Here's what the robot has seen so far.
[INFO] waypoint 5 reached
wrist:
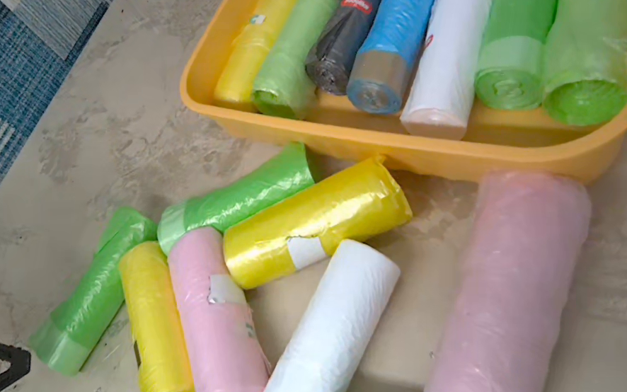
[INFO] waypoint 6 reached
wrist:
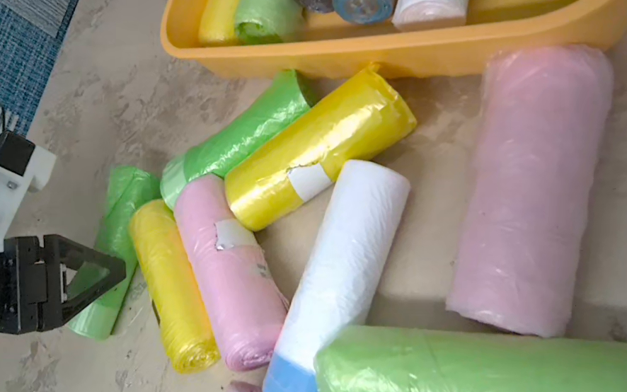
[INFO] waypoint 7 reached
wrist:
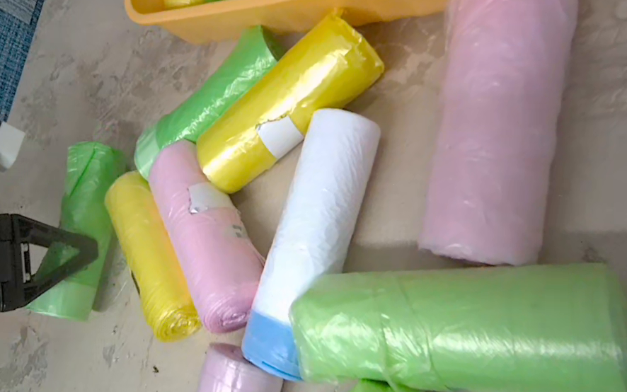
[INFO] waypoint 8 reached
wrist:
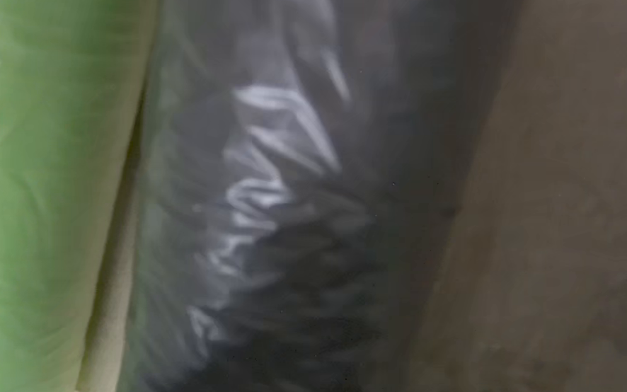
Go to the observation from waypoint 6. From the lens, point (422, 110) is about 33.8 centimeters away.
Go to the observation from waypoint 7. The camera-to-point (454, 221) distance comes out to 23.2 centimeters.
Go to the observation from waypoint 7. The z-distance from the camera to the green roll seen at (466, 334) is 21.5 centimeters.
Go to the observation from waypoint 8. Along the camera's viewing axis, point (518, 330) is 9.1 centimeters out.
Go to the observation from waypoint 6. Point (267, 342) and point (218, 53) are 20.1 centimeters apart.
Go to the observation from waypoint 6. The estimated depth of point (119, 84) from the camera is 56.6 centimeters.
